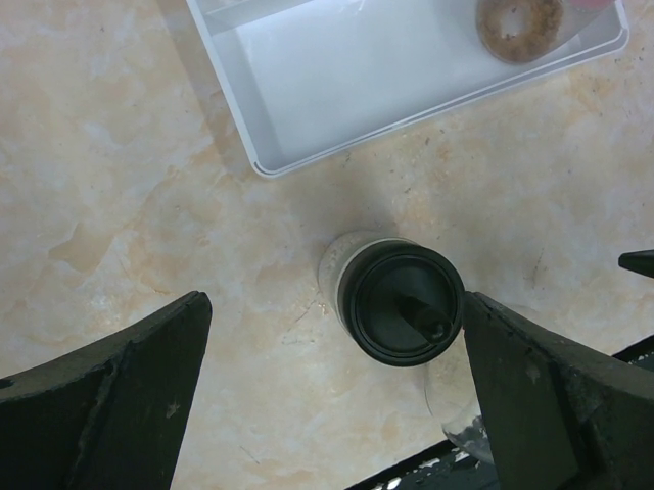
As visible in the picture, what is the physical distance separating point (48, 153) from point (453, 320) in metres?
0.273

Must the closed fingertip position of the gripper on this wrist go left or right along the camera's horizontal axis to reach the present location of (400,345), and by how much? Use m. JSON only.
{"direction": "right", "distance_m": 0.034}

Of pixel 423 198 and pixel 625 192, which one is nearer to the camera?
pixel 423 198

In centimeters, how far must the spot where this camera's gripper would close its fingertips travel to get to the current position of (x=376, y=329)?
7.2

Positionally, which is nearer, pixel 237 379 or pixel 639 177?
pixel 237 379

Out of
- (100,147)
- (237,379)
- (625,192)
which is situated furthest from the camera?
(625,192)

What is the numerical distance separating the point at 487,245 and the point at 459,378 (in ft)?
0.343

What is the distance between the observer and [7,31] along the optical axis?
0.280m

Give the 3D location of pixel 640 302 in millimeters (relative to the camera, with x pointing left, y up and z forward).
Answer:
(-260, -48, 358)

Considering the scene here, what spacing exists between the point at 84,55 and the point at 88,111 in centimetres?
3.6

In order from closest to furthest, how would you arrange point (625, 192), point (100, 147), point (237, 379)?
point (100, 147) → point (237, 379) → point (625, 192)

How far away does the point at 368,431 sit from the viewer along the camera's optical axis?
0.336 m

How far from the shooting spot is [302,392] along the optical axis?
0.327 meters

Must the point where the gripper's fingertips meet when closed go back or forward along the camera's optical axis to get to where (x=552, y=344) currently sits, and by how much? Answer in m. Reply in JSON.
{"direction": "back", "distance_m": 0.053}

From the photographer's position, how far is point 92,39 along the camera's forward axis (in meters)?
0.287

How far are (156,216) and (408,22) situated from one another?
22.3 cm

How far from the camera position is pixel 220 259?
0.310 m

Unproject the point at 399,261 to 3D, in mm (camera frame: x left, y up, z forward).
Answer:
(-35, -8, 215)

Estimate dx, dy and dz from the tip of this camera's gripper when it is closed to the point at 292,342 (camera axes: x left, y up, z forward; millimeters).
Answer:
(27, -52, 173)

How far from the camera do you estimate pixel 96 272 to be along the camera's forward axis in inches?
11.81

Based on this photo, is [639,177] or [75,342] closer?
[75,342]

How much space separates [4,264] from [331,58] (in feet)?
0.851

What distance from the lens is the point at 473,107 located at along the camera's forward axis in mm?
326

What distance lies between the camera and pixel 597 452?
0.240 ft

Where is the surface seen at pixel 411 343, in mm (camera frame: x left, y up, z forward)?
(-42, -49, 219)

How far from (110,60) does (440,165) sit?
238 millimetres

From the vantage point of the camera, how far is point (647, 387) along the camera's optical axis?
71mm
